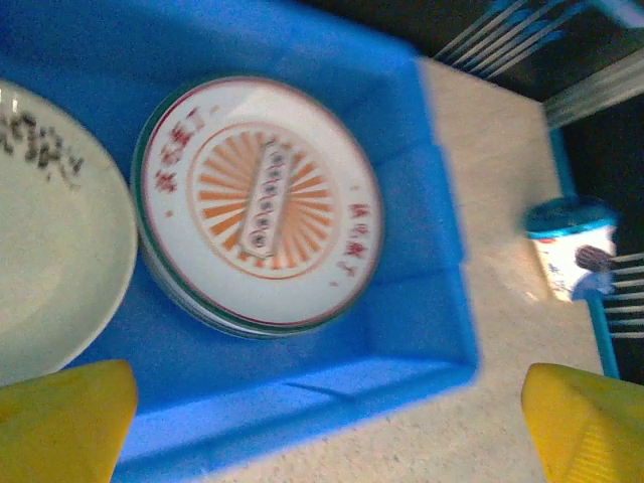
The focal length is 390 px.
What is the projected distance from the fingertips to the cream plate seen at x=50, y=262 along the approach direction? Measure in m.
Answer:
About 0.099 metres along the axis.
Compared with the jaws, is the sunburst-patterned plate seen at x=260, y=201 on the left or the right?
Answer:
Confirmed: left.
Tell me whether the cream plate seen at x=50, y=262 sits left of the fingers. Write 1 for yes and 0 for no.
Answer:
1
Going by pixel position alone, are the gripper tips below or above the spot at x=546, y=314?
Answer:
The gripper tips appear below the spot at x=546, y=314 in the 2D image.
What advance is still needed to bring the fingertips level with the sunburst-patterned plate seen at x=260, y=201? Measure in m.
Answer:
0.178 metres ahead.
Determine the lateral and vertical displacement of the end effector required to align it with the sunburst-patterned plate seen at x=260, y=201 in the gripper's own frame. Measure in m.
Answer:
Move the gripper 0.046 metres left and 0.023 metres down.
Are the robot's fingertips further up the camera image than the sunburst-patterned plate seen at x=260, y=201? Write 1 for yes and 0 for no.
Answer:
0.
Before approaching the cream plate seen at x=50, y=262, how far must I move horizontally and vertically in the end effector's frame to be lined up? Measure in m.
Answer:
To center the cream plate seen at x=50, y=262 on the tool axis, the gripper moves 0.140 metres left and 0.025 metres down.
